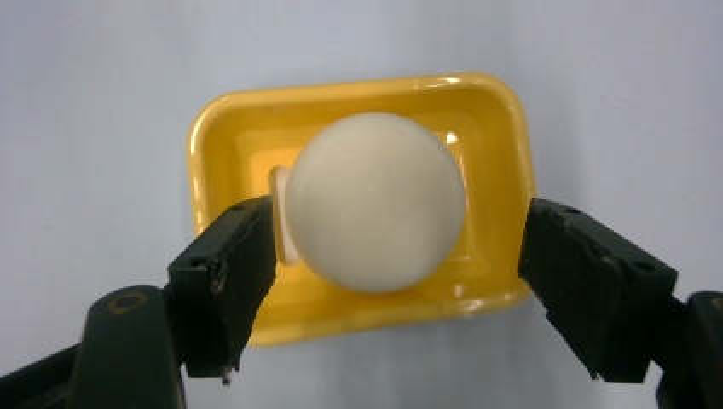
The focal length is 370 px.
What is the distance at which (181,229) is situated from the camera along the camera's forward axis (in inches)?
6.50

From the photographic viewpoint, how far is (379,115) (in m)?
0.130

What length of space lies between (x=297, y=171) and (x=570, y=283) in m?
0.088

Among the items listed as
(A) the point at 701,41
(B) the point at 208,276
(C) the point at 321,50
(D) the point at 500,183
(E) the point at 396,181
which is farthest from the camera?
(A) the point at 701,41

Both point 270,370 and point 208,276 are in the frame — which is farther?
point 270,370

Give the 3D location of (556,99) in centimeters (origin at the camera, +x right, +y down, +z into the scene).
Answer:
(9.9, -5.3, 18.7)

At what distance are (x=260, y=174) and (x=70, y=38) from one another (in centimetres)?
10.7

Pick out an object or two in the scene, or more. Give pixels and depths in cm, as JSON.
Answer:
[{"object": "dish", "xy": [224, 128], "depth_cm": 14.3}, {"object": "soap bar", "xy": [375, 200], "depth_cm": 12.6}]

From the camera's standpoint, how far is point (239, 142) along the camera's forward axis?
15.3 cm

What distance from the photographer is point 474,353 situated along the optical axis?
0.175 m

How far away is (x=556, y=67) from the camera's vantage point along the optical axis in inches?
7.39

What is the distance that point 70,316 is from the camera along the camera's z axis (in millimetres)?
158

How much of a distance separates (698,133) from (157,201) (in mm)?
272

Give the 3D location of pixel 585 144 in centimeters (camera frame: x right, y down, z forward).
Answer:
(11.4, -3.0, 18.7)

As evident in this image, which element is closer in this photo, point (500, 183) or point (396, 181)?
point (396, 181)

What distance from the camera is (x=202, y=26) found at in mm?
171

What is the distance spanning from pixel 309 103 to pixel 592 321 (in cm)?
11.2

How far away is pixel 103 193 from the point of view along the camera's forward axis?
0.163 meters
